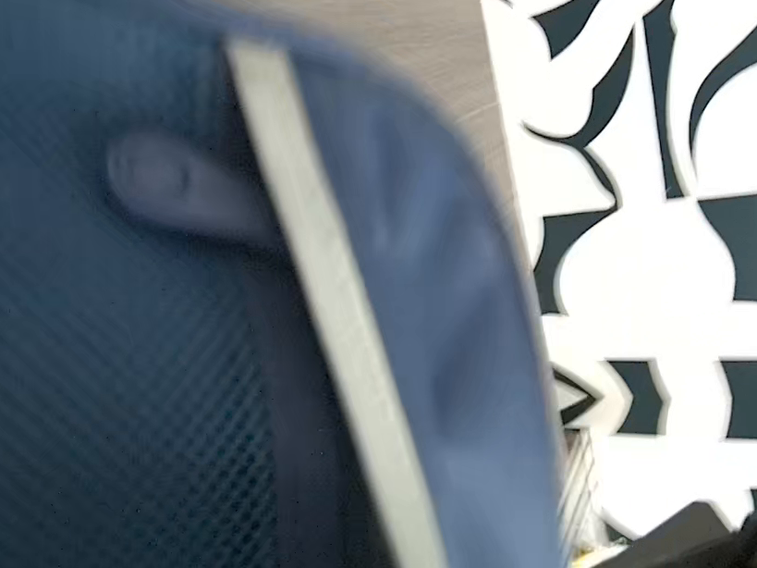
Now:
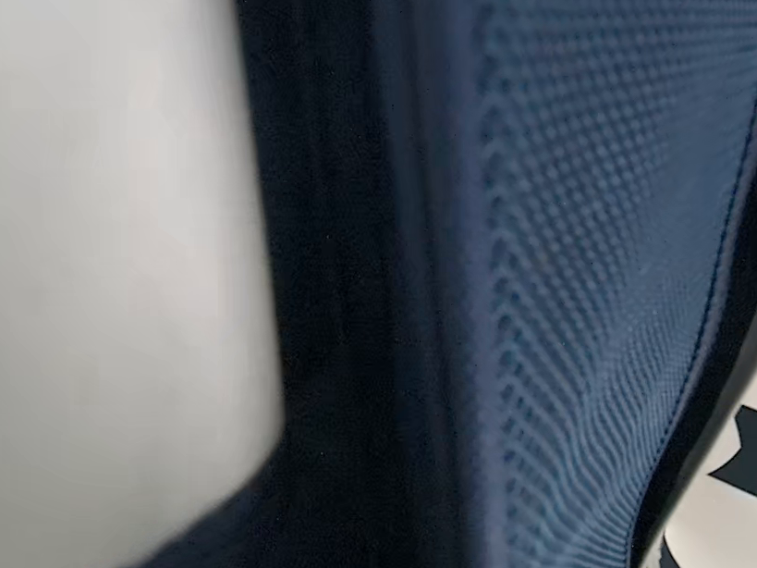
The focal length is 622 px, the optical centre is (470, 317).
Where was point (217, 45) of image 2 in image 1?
out of view
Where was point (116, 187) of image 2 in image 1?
out of view
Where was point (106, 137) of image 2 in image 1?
out of view
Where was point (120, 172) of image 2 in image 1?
out of view
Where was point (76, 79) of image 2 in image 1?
out of view
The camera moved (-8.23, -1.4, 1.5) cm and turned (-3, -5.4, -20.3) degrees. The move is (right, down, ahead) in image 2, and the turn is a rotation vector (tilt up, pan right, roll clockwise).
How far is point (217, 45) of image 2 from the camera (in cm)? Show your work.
Match in image 1: out of view, so can't triangulate
Depth ≈ 5.2 cm
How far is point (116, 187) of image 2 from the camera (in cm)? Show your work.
Match in image 1: out of view, so can't triangulate
Depth ≈ 5.0 cm
